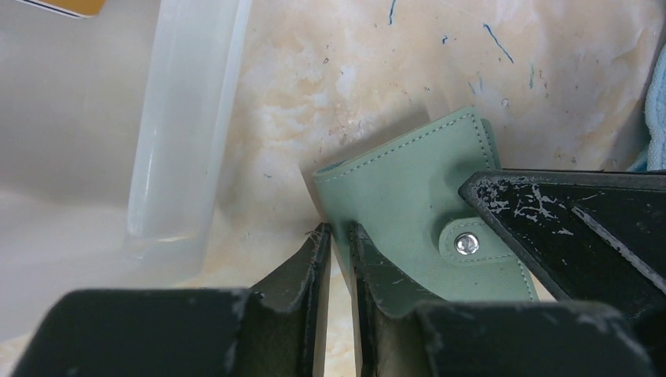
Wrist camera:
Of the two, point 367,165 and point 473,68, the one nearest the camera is point 367,165.
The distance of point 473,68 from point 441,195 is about 0.066 metres.
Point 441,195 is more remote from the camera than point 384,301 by 0.069 metres.
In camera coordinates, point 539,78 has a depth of 0.170 metres.
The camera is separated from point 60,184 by 0.123 metres.
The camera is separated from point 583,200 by 0.108 metres.
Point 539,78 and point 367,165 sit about 0.107 metres from each other.
